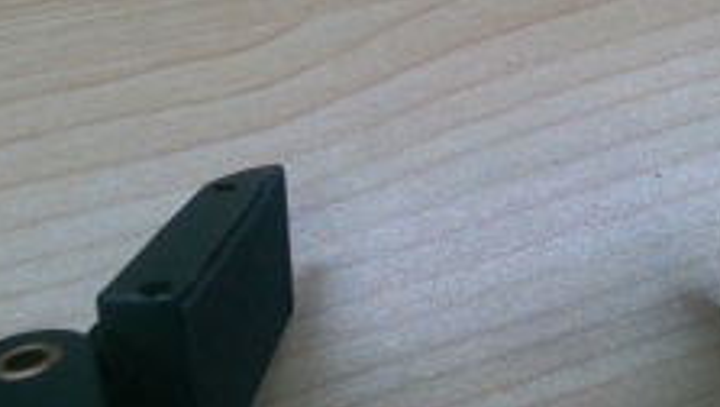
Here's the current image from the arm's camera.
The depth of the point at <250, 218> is 8.3 centimeters.
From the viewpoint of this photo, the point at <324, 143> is 12.7 centimeters away.
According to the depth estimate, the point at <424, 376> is 10.6 centimeters from the camera.
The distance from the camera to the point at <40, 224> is 12.5 centimeters.
